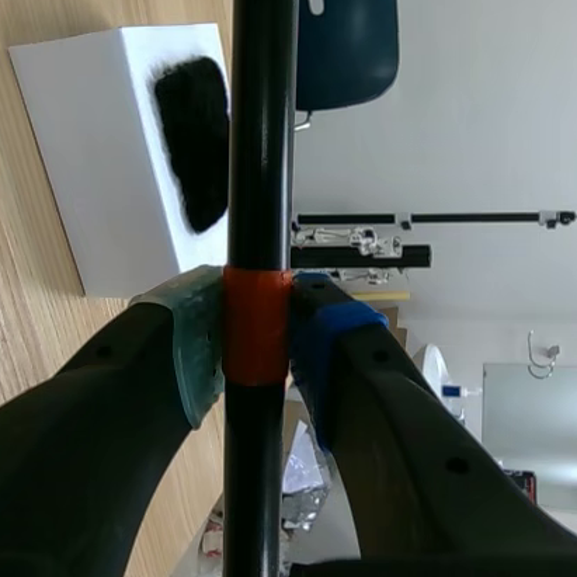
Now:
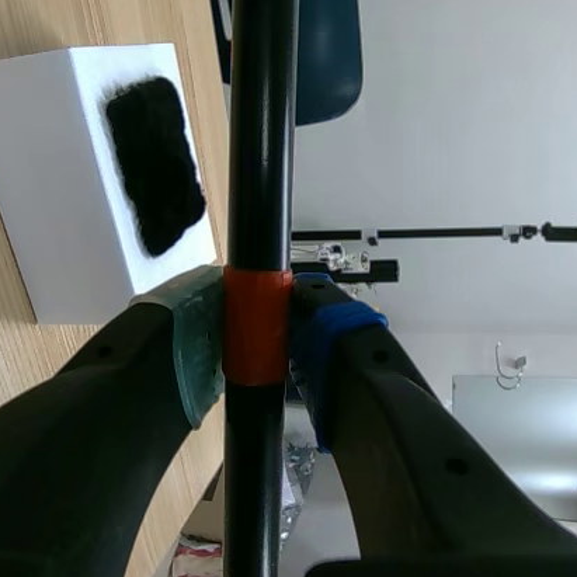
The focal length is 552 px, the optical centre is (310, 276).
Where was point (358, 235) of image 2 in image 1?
[391, 219]
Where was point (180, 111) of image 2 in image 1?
[223, 91]
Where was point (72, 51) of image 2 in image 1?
[123, 31]
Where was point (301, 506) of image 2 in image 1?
[328, 488]
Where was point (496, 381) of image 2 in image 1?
[528, 369]
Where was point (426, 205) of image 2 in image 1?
[460, 190]
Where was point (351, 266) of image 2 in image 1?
[383, 250]
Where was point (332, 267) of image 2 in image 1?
[363, 251]
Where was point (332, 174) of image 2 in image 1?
[365, 158]
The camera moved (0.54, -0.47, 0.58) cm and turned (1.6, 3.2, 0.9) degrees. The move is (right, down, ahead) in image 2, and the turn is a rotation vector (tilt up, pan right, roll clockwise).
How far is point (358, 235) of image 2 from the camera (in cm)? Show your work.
In image 1: (391, 219)
Lens distortion: small
Corrected for the turn = (391, 219) rotated by (-1.6, -3.2, -0.9) degrees = (359, 234)
Parallax in x = 359 - 358 = 1 px, too small to triangulate
Depth: about 119.1 cm
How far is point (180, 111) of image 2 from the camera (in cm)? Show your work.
In image 1: (223, 91)
Lens distortion: small
Corrected for the turn = (223, 91) rotated by (-1.6, -3.2, -0.9) degrees = (189, 108)
Parallax in x = 189 - 180 = 9 px, too small to triangulate
Depth: about 35.4 cm
